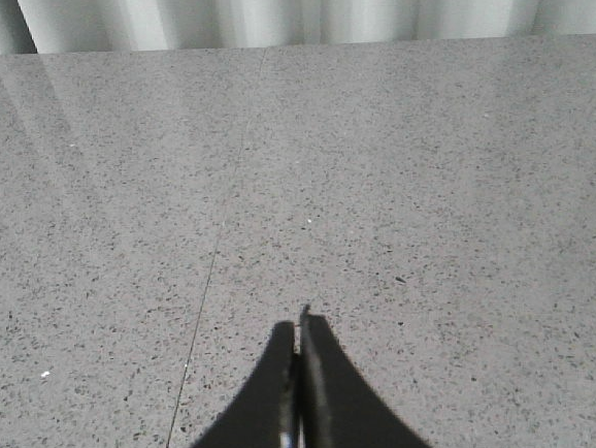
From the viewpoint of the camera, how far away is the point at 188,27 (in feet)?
1.96

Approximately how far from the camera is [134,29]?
1.969 ft

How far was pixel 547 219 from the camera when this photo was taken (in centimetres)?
35.5

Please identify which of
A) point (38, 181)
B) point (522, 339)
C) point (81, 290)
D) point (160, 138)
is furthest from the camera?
point (160, 138)

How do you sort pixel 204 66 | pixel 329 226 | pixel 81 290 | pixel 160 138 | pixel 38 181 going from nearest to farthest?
pixel 81 290 < pixel 329 226 < pixel 38 181 < pixel 160 138 < pixel 204 66

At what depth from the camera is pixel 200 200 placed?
38.8cm

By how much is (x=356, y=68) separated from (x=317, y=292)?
306mm

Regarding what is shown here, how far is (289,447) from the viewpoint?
7.1 cm

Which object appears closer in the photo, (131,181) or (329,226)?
(329,226)

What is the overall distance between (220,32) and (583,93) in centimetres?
40.6

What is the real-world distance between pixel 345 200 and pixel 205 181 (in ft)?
0.38

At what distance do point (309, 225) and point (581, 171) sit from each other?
0.21 m

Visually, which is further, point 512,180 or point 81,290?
point 512,180

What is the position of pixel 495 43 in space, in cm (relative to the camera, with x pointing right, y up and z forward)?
(21.6, 19.7, 56.1)

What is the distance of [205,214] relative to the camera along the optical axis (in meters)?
0.38

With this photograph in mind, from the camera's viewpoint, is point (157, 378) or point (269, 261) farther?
point (269, 261)

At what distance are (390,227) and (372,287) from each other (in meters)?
0.06

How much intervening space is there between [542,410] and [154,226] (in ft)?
0.88

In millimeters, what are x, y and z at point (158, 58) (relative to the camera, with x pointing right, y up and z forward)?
(-161, 191, 583)

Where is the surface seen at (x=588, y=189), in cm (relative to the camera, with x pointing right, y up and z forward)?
(21.1, 2.5, 37.6)

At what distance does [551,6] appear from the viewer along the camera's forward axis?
591mm

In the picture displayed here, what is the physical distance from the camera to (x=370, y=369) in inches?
10.88

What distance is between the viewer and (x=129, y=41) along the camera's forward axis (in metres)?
0.62
